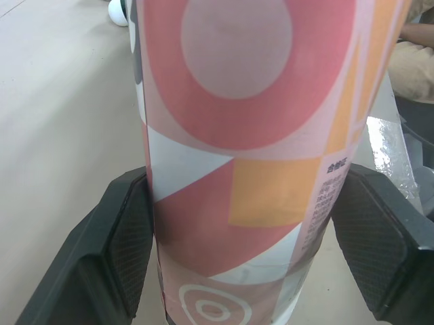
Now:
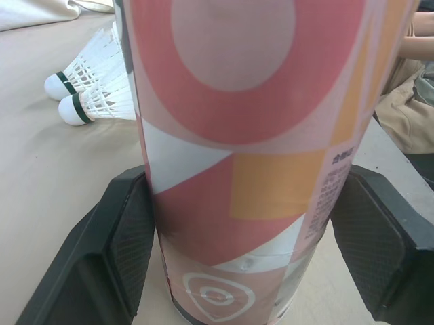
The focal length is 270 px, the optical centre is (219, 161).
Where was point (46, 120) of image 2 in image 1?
[98, 18]
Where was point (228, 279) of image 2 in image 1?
moved
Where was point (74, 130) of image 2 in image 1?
[122, 31]
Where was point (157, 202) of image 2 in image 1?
on the gripper
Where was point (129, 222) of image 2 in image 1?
on the gripper
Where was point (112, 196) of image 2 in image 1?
on the gripper
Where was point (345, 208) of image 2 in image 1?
on the gripper
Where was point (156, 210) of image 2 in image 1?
on the gripper
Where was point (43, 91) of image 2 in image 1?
out of view
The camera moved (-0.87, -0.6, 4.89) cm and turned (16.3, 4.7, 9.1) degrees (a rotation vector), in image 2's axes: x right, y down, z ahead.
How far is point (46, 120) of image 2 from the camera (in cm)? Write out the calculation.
Same point in image 1: (98, 18)
Lens distortion: small
Corrected for the turn = (98, 18) rotated by (-16.3, -4.7, -9.1) degrees = (69, 122)
Shift in x = 69 - 46 = 23 px
Pixels from centre = 69 - 219 = -150 px
Depth = (focal length · move right - pixels from centre · move ahead) / shift = (270 · (-0.87) - (-150) · 4.89) / 23 = (-234.9 - (-733.5)) / 23 = 498.6 / 23 = 21.7 cm
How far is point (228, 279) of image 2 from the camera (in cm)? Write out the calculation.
Same point in image 1: it moved, so can't triangulate
Depth by eye ≈ 7.4 cm
